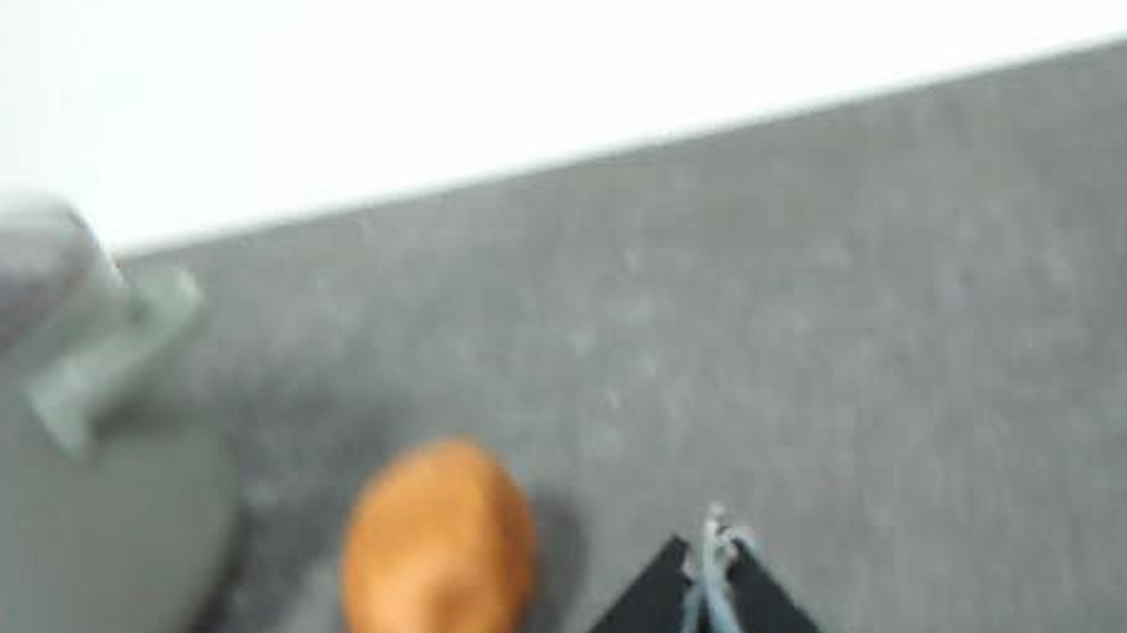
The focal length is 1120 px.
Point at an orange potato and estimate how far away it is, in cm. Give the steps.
Pixel: (438, 552)
Edges: (343, 567), (534, 567)
Span in pixels = 534 - 343 = 191 px
Actual span ≈ 6.1 cm
Distance = focal length · actual span / span in pixels = 1120 · 6.1 / 191 = 35.8 cm
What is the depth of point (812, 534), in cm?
38.5
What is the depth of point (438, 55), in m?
0.759
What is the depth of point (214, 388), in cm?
60.2
